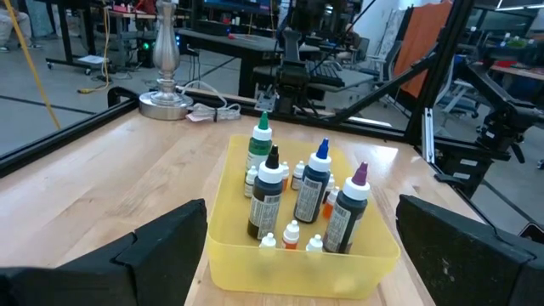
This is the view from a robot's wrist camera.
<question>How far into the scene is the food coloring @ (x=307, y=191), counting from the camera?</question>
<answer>The camera is 14.0 inches from the food coloring @ (x=307, y=191).</answer>
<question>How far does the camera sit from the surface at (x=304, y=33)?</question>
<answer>It's 24.9 inches away.</answer>
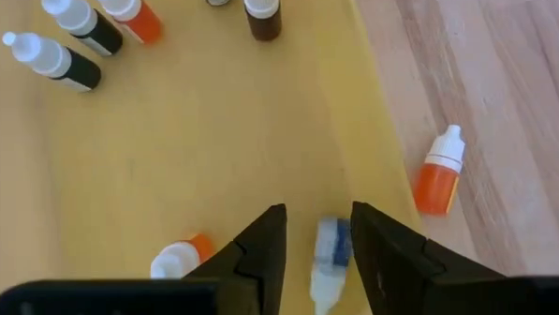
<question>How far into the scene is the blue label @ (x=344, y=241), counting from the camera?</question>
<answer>The camera is 5.6 inches from the blue label @ (x=344, y=241).</answer>
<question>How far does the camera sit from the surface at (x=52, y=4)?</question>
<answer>It's 5.4 inches away.</answer>
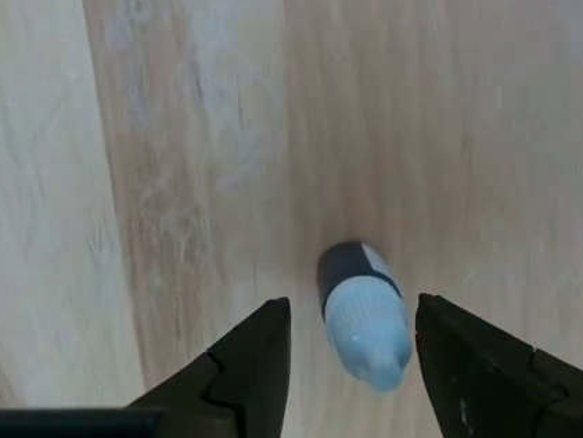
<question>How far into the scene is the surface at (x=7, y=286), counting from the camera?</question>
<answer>The camera is 4.9 inches from the surface at (x=7, y=286).</answer>
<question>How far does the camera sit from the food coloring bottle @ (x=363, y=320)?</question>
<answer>It's 3.5 inches away.</answer>
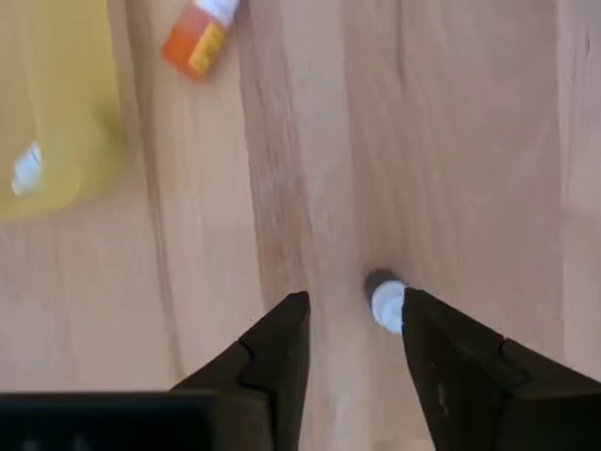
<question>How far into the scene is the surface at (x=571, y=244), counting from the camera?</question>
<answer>The camera is 7.2 inches from the surface at (x=571, y=244).</answer>
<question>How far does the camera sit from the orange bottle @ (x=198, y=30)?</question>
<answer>It's 6.6 inches away.</answer>
